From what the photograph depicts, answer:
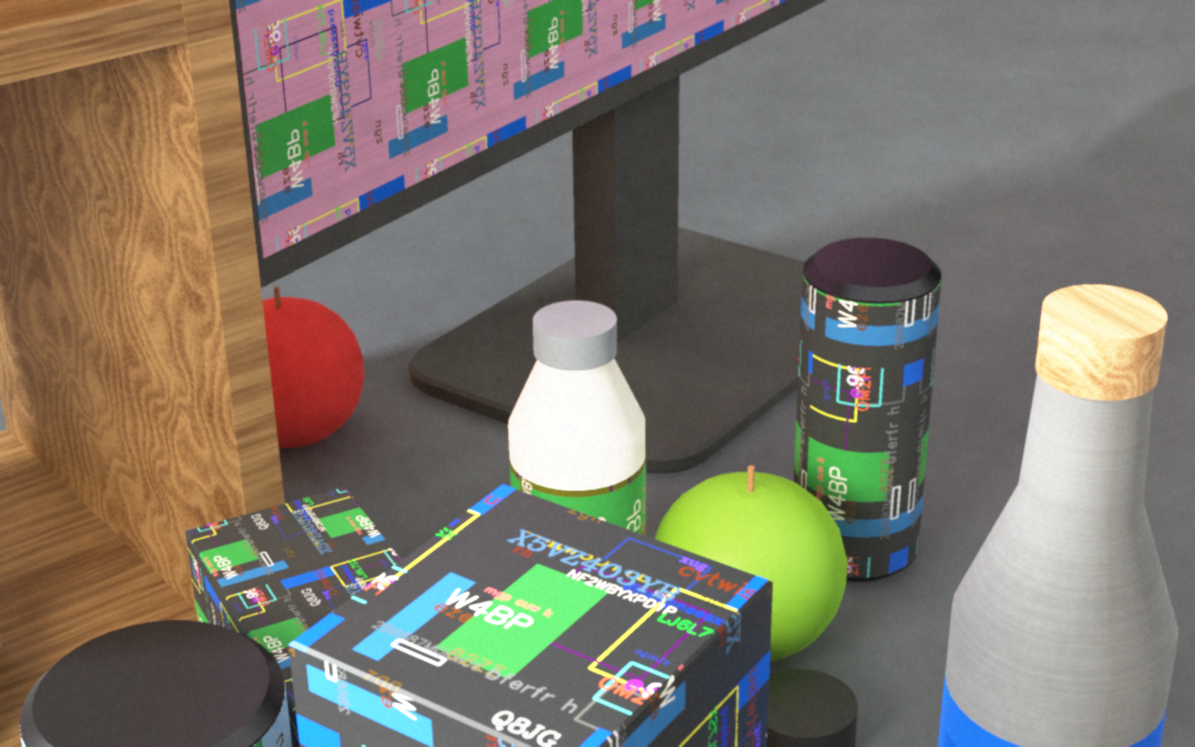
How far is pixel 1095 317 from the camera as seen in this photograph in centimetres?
45.5

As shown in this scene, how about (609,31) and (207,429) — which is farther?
(609,31)

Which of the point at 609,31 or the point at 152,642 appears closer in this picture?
the point at 152,642

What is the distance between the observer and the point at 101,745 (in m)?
0.504

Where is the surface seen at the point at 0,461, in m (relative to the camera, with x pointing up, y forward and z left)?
(-0.039, 0.819, 0.265)

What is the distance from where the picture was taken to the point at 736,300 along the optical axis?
963 millimetres

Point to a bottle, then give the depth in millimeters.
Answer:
(1072, 552), 472 millimeters

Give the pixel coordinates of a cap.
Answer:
[810, 711]

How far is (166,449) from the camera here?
2.262 feet

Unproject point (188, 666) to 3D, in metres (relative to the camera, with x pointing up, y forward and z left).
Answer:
(-0.085, 0.534, 0.118)

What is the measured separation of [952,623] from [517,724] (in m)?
0.182

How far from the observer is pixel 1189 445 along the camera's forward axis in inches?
33.38

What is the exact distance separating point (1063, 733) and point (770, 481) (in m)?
0.227

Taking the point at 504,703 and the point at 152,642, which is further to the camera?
the point at 152,642

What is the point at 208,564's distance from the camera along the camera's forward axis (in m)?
0.610

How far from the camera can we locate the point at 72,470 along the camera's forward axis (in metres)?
0.787

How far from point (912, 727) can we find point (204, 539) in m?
0.263

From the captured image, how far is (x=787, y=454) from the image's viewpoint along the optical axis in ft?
2.776

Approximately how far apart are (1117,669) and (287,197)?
0.352 metres
